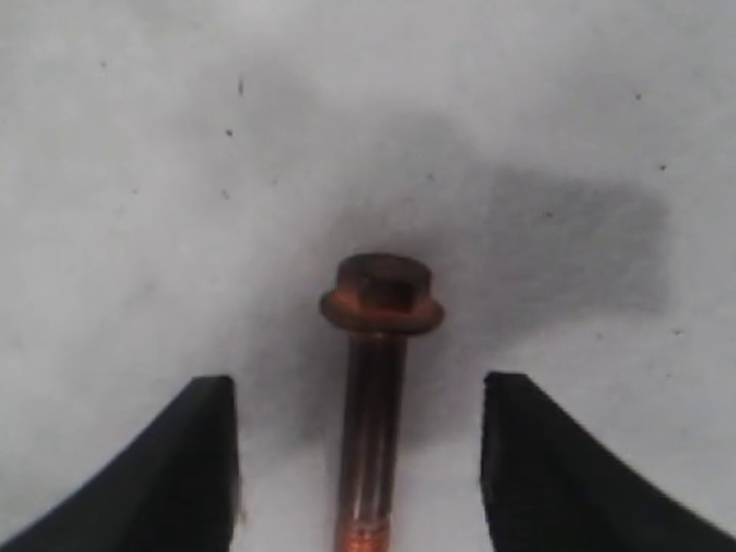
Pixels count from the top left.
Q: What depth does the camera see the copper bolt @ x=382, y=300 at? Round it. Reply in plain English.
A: Maybe 0.13 m.
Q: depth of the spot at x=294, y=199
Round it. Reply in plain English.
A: Roughly 0.14 m.
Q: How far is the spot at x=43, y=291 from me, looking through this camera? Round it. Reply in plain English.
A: Estimated at 0.14 m.
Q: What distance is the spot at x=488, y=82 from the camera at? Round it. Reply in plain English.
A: Its depth is about 0.14 m.
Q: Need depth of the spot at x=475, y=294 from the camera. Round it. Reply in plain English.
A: 0.15 m from the camera.
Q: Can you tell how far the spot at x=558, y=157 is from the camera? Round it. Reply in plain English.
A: Maybe 0.15 m.
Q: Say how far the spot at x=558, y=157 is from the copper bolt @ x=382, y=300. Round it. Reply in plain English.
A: About 0.05 m apart.
